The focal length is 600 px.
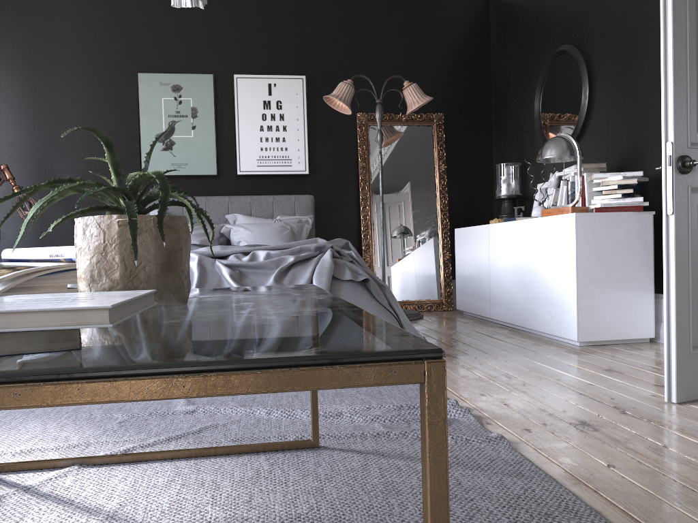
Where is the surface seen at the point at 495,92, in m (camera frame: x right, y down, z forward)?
(1.64, -2.02, 6.74)

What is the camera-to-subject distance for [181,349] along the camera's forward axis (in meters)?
0.68

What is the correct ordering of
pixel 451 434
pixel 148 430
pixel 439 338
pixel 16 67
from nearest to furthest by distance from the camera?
1. pixel 451 434
2. pixel 148 430
3. pixel 439 338
4. pixel 16 67

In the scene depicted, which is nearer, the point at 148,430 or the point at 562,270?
the point at 148,430

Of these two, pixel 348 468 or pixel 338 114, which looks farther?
pixel 338 114

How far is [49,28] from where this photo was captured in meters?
6.12

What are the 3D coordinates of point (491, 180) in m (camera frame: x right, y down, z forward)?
(1.62, -1.06, 6.89)

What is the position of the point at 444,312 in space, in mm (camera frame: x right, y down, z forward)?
(1027, 415, 6480)

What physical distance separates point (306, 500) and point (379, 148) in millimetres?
4775

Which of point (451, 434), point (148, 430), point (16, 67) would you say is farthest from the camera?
point (16, 67)

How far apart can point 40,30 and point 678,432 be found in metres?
6.58

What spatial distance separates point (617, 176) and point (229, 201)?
3.79 meters

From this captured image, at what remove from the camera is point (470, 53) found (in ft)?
22.3

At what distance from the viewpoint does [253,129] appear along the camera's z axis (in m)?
6.41

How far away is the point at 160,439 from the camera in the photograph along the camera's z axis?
2.18 m

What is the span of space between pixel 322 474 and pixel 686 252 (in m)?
1.77

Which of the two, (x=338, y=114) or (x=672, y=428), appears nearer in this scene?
(x=672, y=428)

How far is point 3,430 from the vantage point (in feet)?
7.82

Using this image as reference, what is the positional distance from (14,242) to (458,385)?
512 cm

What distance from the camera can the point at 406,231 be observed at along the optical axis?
6.61 m

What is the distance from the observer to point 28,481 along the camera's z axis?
182 centimetres

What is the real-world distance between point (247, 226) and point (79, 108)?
2179mm

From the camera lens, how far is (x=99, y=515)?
1.56m
